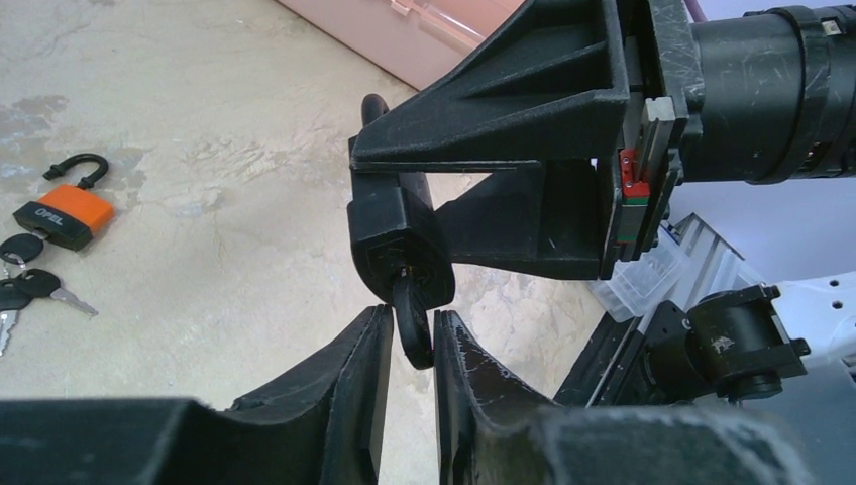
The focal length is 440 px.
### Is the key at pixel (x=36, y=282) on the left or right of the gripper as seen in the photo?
My answer: left.

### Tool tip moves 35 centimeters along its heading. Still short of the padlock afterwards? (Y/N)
N

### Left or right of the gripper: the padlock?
That's left.

